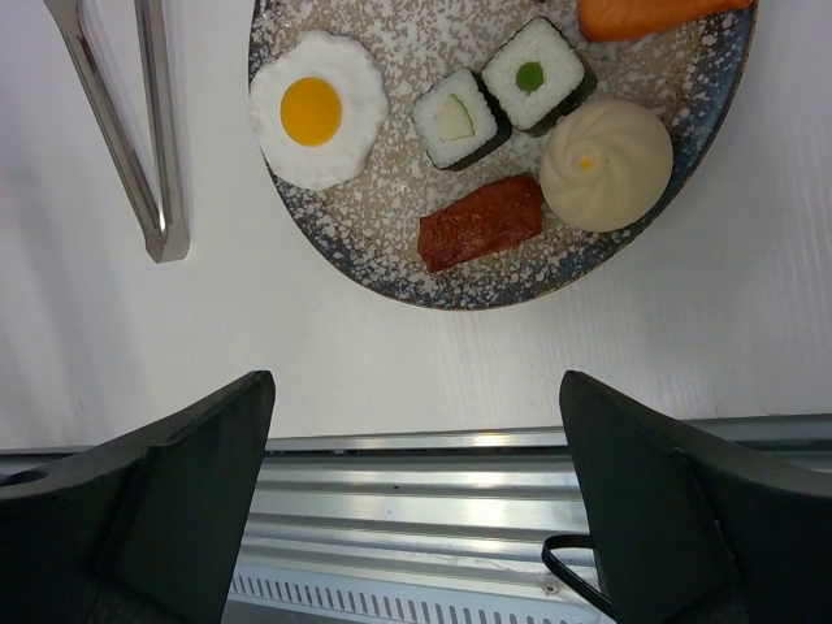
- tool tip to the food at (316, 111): 8.7 inches
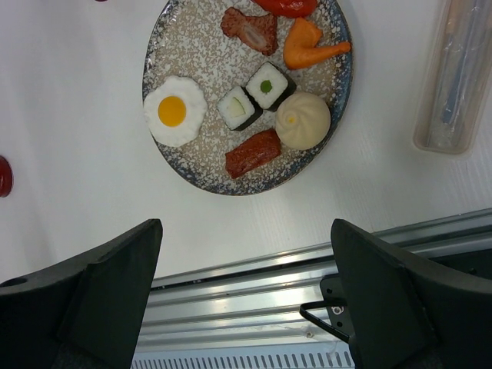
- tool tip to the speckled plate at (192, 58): 12.2 inches
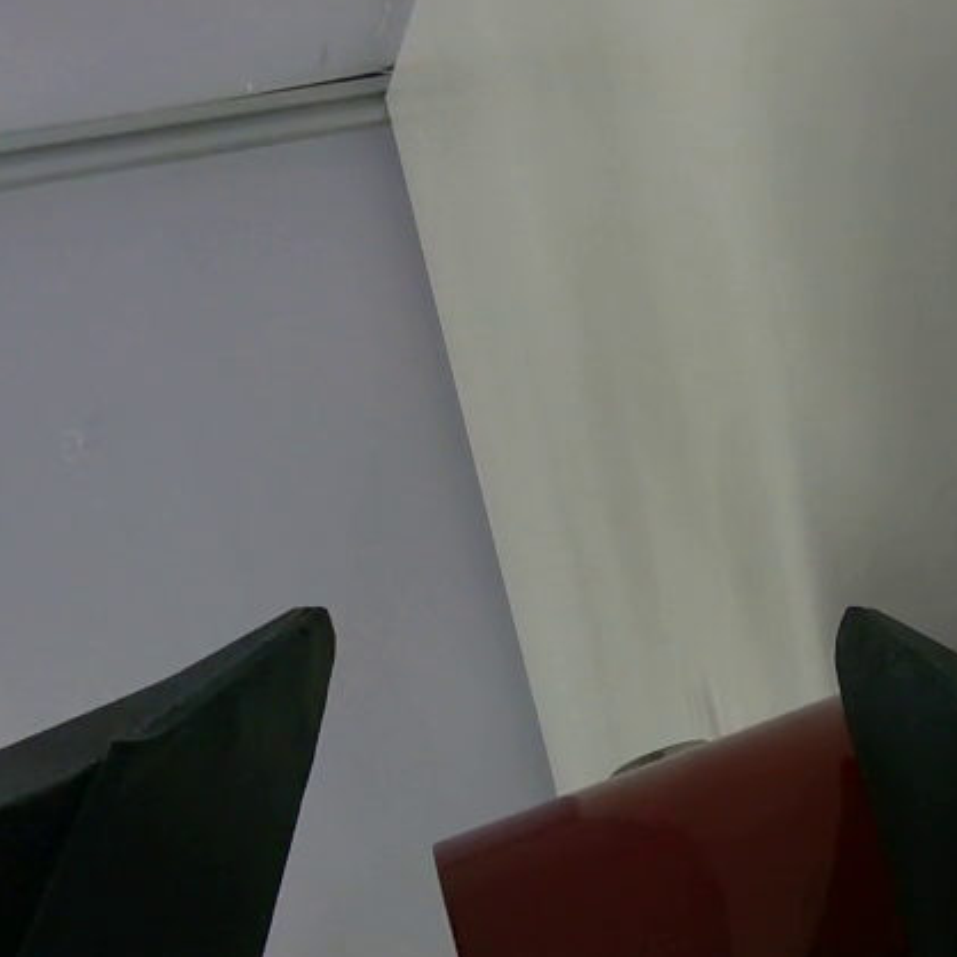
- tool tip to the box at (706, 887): 1.8 inches
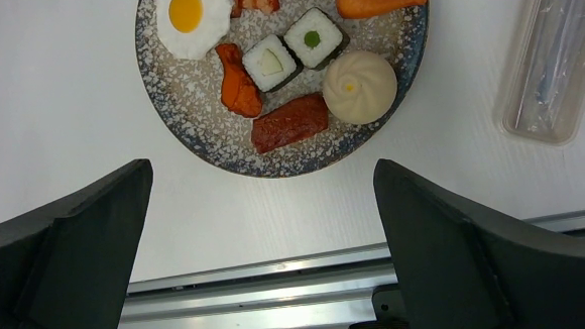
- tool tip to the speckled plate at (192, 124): 9.9 inches
